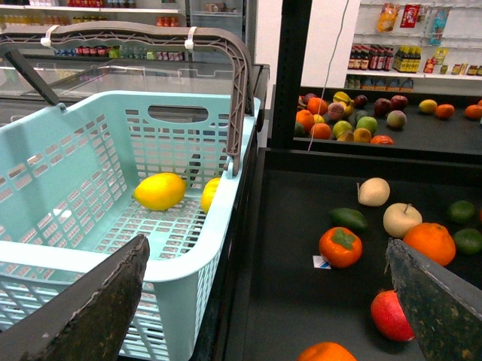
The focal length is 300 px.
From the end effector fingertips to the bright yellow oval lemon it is 16 in.
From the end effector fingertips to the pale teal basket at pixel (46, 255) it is 6 in.
